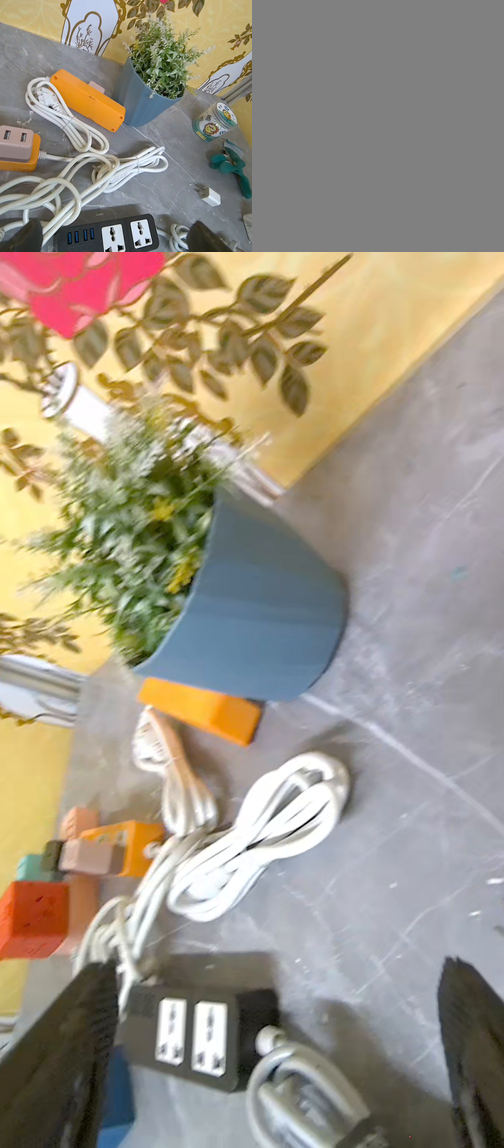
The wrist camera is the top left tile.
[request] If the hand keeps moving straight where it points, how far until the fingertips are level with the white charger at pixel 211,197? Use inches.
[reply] 8.7 in ahead.
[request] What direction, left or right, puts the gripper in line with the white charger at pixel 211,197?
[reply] From what I can see, right.
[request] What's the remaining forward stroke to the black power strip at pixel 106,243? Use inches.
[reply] Approx. 3.5 in.
